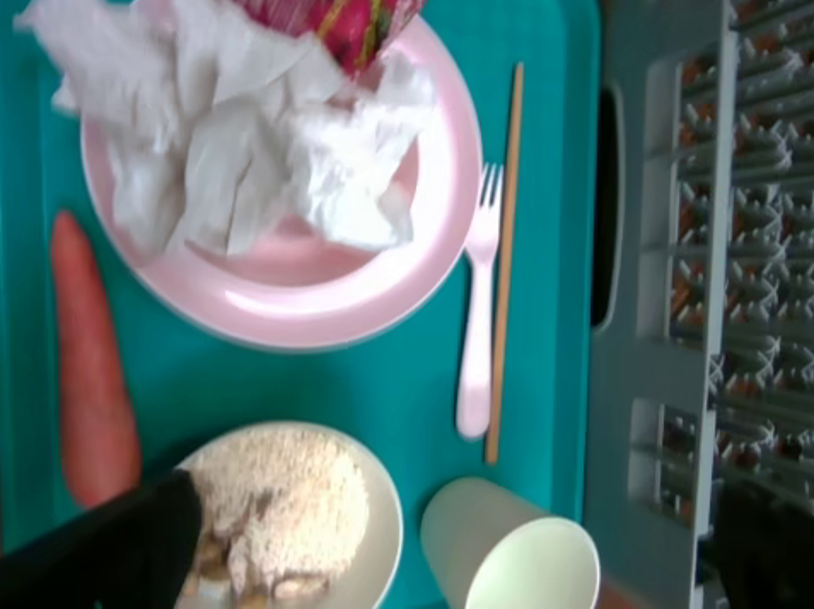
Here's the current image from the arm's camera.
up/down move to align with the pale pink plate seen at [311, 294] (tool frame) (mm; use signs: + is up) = -48
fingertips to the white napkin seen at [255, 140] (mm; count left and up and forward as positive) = [68, 40, 119]
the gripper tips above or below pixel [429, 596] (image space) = above
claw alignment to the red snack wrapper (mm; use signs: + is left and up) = [40, 77]
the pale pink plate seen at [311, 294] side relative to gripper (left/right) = left
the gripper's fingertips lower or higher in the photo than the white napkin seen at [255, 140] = lower
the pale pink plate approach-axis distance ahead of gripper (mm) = 185
